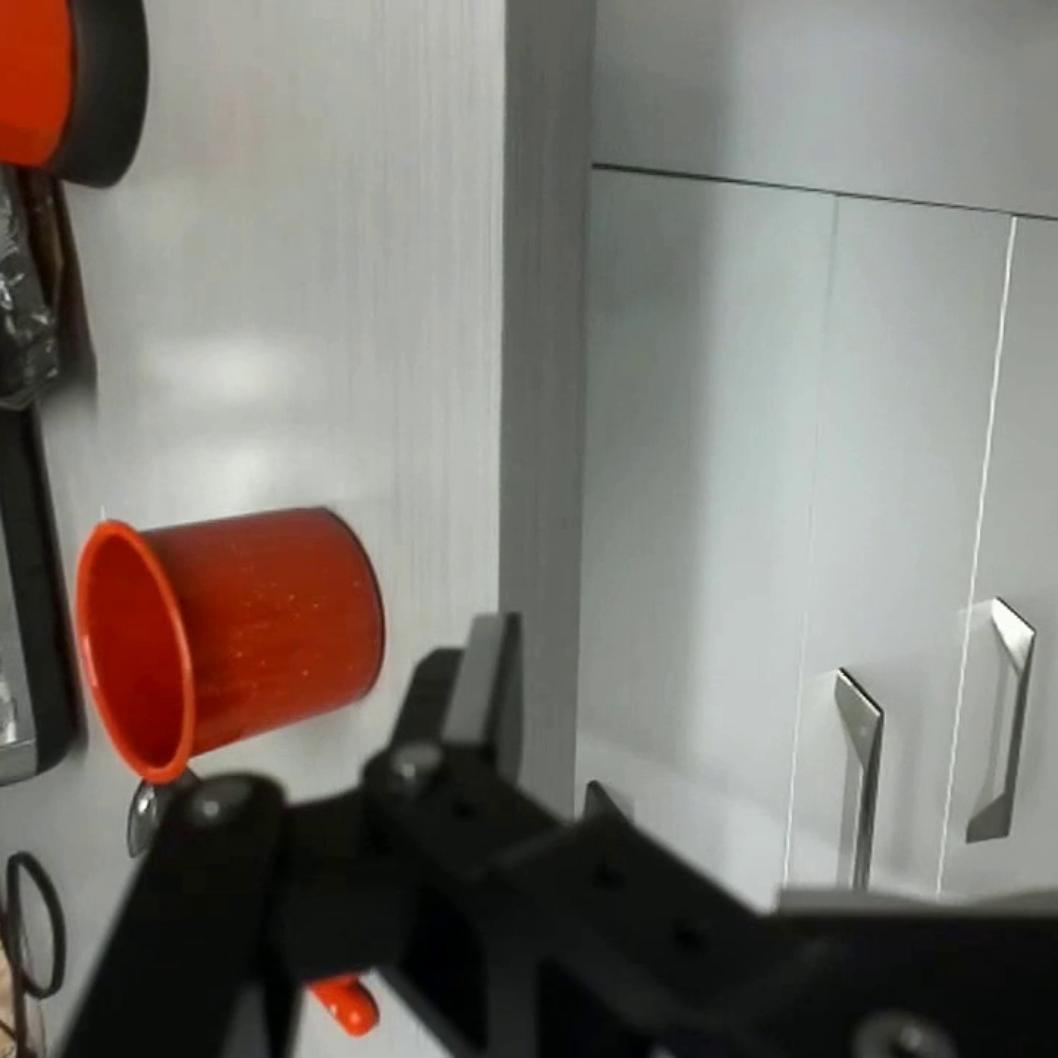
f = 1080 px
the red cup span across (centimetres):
7.6
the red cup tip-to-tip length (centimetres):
11.1
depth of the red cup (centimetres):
36.5
